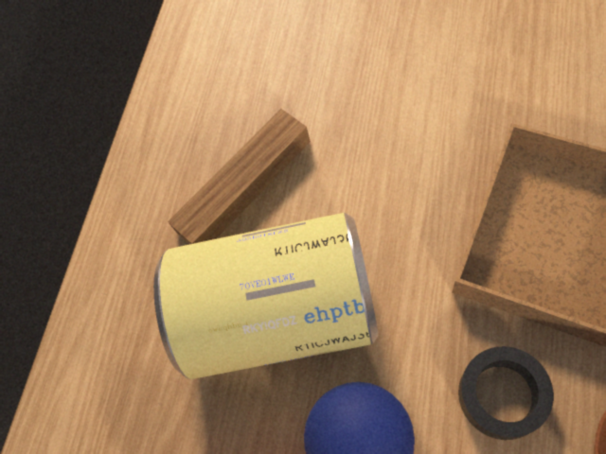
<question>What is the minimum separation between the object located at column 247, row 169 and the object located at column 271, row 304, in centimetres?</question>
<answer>around 1.5 cm</answer>
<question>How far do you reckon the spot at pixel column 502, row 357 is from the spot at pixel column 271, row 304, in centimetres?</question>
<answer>around 13.0 cm</answer>
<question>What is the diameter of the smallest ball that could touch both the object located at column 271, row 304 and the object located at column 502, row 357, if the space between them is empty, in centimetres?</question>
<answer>around 5.0 cm</answer>
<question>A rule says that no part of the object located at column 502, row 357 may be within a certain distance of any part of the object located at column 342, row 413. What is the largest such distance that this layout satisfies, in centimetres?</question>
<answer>around 3.1 cm</answer>
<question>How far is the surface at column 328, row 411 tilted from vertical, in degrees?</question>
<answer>around 51 deg</answer>
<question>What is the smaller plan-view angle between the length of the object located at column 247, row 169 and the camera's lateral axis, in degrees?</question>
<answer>around 48 deg</answer>
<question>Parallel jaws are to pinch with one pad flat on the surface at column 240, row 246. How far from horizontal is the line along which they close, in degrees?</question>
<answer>around 58 deg</answer>
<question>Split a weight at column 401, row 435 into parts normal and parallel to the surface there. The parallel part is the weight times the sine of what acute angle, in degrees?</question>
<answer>around 52 deg</answer>
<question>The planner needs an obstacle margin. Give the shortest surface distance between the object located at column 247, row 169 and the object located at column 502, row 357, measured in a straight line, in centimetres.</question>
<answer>around 17.1 cm</answer>
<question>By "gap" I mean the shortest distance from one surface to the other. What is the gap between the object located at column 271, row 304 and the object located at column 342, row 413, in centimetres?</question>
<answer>around 1.7 cm</answer>
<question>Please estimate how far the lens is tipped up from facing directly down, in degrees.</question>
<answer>around 24 deg</answer>
